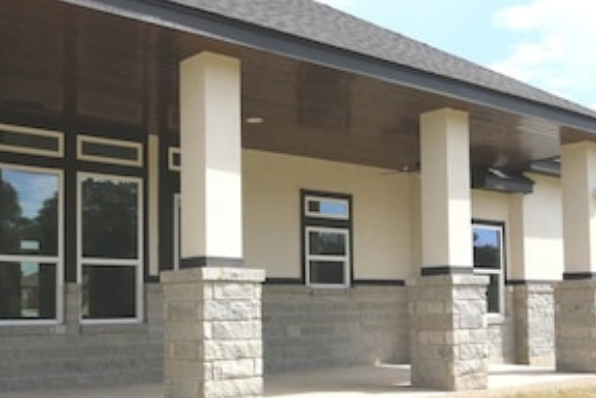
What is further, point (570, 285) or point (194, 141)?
point (570, 285)

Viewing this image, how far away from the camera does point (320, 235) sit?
39.9ft

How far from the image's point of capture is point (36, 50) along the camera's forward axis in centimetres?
712

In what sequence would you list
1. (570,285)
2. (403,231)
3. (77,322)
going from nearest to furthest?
1. (77,322)
2. (570,285)
3. (403,231)

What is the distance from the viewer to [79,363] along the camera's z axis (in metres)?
9.17

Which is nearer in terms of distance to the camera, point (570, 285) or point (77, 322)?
point (77, 322)

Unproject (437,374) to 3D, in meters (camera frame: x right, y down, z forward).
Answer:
(1.55, 1.97, 8.72)

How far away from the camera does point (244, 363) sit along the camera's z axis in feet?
21.9

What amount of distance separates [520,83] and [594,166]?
1.61 m

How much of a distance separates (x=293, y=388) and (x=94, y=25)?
15.3 ft

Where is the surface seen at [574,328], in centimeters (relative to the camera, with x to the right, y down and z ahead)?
(382, 182, 1100)

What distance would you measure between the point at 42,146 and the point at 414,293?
4.80 meters

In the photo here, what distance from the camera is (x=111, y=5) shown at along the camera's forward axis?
6061 millimetres

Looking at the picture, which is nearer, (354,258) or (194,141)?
(194,141)

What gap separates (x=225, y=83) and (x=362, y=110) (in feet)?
9.12

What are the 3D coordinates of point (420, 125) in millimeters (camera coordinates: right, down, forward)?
(1476, -885, 9701)

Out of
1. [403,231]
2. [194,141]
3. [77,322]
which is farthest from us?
[403,231]

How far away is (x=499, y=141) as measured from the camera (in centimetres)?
1140

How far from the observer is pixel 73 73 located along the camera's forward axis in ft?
25.7

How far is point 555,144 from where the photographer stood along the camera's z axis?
11.6m

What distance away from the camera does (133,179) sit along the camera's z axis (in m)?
10.2

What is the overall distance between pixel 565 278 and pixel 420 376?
3447 millimetres

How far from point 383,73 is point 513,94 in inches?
89.1
